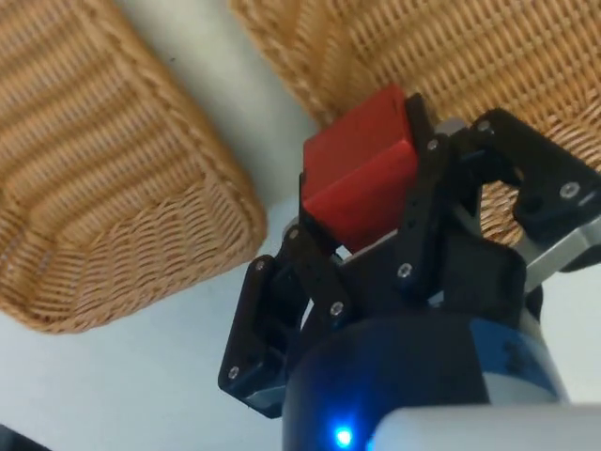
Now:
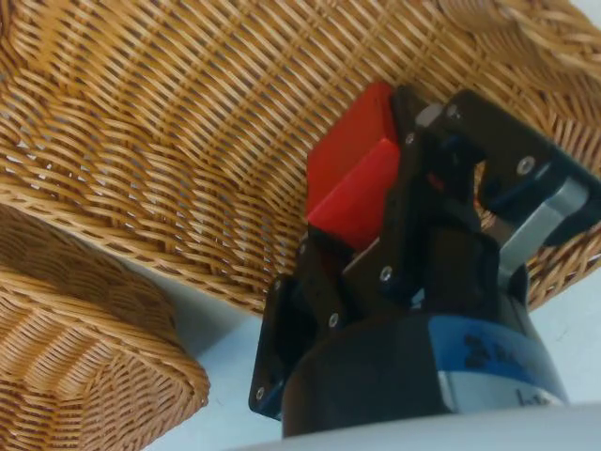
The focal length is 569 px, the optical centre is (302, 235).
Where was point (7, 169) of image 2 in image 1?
out of view
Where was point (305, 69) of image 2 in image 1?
out of view
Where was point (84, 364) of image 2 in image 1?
[108, 210]
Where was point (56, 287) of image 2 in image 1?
[178, 90]
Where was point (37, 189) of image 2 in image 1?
out of view
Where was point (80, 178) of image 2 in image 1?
out of view
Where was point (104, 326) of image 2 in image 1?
[207, 144]
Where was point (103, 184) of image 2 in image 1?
out of view
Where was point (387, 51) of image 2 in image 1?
out of view
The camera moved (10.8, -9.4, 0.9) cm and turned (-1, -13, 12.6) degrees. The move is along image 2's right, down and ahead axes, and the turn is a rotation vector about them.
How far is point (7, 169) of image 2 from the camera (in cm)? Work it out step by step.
Match in image 1: out of view, so can't triangulate
Depth ≈ 23.9 cm
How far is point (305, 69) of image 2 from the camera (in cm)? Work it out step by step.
Match in image 1: out of view, so can't triangulate
Depth ≈ 25.5 cm
